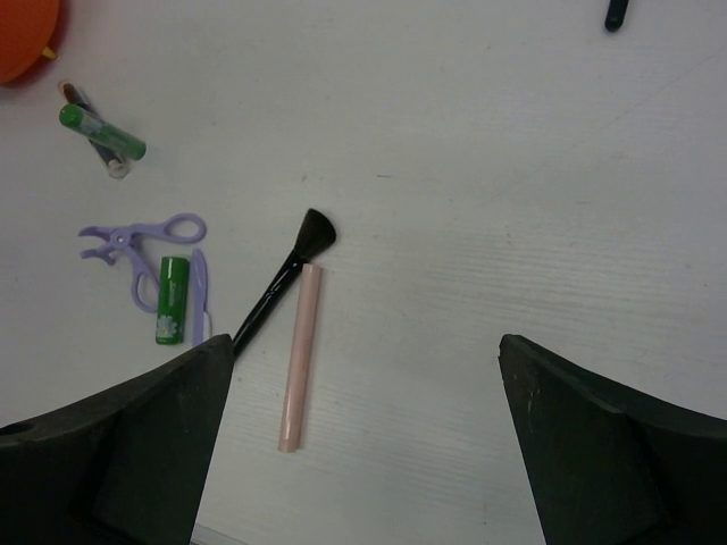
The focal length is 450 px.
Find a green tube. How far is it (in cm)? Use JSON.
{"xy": [74, 118], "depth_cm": 32.9}
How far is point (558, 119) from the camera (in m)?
0.286
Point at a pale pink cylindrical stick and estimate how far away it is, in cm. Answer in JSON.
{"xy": [293, 403], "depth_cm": 30.3}
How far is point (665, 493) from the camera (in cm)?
6.6
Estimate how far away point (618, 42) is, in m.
0.282
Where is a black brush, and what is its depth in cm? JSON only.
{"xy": [316, 235], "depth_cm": 31.6}
